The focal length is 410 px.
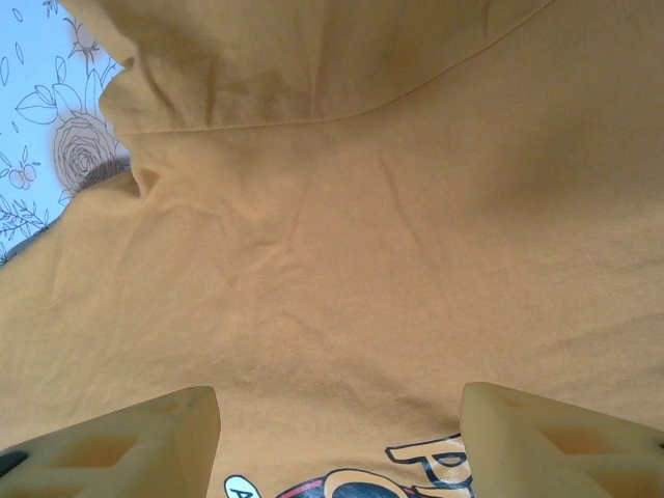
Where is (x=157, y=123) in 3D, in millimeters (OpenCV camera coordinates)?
(-69, -48, 155)

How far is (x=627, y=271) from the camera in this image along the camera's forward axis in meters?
0.124

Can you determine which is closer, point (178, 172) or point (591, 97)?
point (591, 97)

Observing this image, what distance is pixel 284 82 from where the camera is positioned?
0.144 meters

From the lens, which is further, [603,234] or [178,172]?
[178,172]

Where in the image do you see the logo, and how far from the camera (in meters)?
(415,478), 0.168 meters

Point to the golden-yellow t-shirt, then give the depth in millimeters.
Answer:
[363,229], 149 millimeters

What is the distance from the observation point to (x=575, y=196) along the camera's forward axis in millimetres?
124

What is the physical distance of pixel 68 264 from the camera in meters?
0.203

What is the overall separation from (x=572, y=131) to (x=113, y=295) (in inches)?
8.05

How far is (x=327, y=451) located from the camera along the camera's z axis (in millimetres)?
180

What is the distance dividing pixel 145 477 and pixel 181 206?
0.422 ft

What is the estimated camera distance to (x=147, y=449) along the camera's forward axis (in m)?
0.064

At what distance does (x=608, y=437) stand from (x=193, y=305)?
0.526ft

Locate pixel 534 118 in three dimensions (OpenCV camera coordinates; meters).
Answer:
(0.061, -0.040, 0.122)

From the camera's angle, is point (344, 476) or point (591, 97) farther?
point (344, 476)

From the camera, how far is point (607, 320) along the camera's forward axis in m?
0.130

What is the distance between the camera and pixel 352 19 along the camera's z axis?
13.2cm

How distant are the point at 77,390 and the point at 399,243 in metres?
0.204
